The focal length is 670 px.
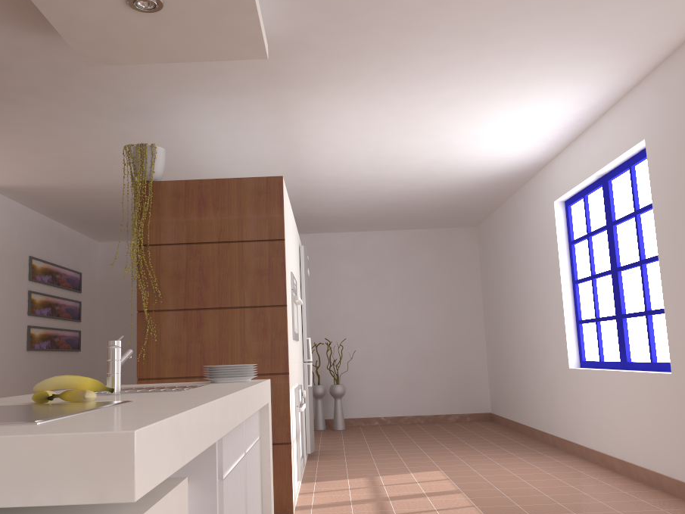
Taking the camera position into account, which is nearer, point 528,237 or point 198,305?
point 198,305

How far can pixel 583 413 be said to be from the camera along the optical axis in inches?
212

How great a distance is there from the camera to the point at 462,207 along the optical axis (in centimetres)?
763

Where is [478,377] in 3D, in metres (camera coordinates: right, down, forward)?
(1.74, 1.54, 8.62)

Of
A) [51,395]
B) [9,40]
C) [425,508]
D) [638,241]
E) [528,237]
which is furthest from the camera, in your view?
[528,237]

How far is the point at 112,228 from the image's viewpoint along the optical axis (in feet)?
26.0

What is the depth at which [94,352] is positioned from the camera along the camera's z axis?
845cm

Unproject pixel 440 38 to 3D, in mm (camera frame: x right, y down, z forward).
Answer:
(511, -1133, 3501)

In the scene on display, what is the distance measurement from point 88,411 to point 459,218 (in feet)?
23.7

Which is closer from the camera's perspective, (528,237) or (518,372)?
(528,237)

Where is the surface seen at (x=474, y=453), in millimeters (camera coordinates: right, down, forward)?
(1160, 1719, 5920)

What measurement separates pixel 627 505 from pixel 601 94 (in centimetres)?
251

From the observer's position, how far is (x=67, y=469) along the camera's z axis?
3.12 ft

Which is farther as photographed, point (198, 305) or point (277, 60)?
point (198, 305)

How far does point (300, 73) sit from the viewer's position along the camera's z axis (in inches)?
151

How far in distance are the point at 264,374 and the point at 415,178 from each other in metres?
2.95

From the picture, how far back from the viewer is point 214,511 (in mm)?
1901

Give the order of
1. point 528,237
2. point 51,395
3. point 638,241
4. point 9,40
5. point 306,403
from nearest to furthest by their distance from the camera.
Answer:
point 51,395, point 9,40, point 638,241, point 306,403, point 528,237

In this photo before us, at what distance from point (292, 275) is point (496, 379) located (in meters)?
4.45

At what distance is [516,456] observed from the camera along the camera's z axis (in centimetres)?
563

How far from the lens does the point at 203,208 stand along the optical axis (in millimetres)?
4083

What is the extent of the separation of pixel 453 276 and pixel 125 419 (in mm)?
7870

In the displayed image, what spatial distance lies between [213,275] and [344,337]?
4805 mm
